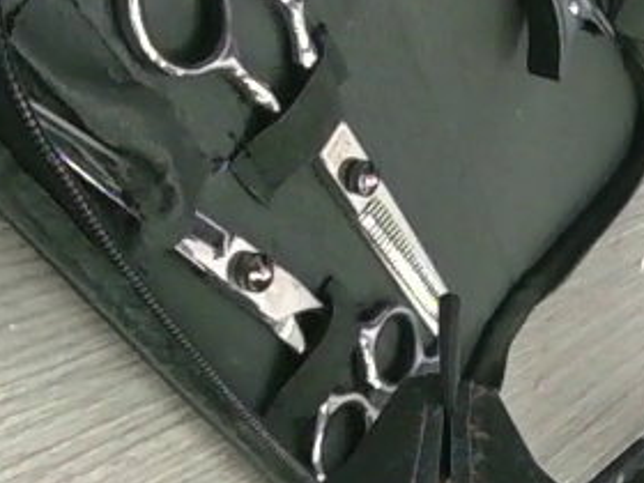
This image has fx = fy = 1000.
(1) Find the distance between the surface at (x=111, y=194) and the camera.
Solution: roughly 0.198 m
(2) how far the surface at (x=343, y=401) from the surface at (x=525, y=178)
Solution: roughly 0.103 m
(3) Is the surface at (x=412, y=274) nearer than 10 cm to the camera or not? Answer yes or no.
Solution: no
